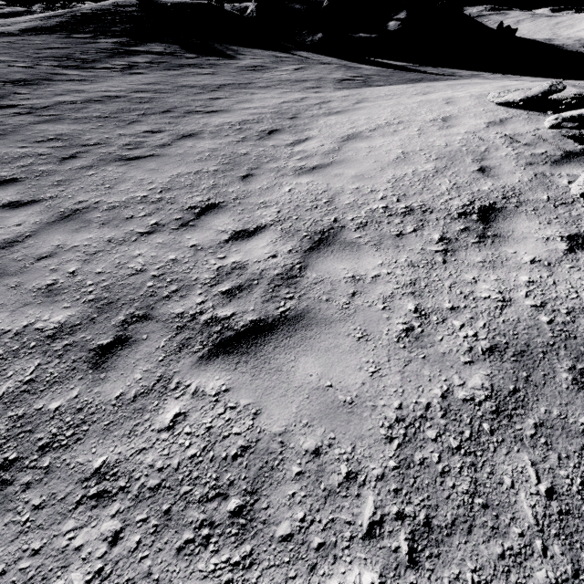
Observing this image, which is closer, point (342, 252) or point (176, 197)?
point (342, 252)

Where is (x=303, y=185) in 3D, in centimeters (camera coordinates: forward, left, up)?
(524, -20, 191)

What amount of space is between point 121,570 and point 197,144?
7574 mm

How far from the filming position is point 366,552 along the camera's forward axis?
5.68 ft

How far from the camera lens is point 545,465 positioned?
6.33 ft

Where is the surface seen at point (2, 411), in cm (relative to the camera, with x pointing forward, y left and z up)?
(247, 245, -101)

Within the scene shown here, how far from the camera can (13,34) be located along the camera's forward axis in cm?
1730

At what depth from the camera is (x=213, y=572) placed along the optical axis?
5.63ft

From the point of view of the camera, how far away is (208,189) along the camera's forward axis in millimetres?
5383

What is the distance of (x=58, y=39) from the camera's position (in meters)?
17.0

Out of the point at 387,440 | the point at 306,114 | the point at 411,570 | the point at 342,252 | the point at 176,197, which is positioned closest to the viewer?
the point at 411,570

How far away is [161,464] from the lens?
214 cm

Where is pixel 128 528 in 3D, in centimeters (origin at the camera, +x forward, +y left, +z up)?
(190, 106, -154)

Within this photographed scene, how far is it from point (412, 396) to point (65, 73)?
57.4ft

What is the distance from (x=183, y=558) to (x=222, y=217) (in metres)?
4.07

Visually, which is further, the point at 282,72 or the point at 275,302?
the point at 282,72

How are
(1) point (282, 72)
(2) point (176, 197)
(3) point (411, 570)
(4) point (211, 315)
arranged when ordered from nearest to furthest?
1. (3) point (411, 570)
2. (4) point (211, 315)
3. (2) point (176, 197)
4. (1) point (282, 72)

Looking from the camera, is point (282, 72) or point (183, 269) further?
point (282, 72)

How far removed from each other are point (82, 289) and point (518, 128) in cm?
799

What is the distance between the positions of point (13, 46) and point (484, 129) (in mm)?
22691

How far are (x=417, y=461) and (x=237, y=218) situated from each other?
3931 mm

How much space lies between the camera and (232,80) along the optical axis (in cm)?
1317

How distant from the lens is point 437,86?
34.6 feet
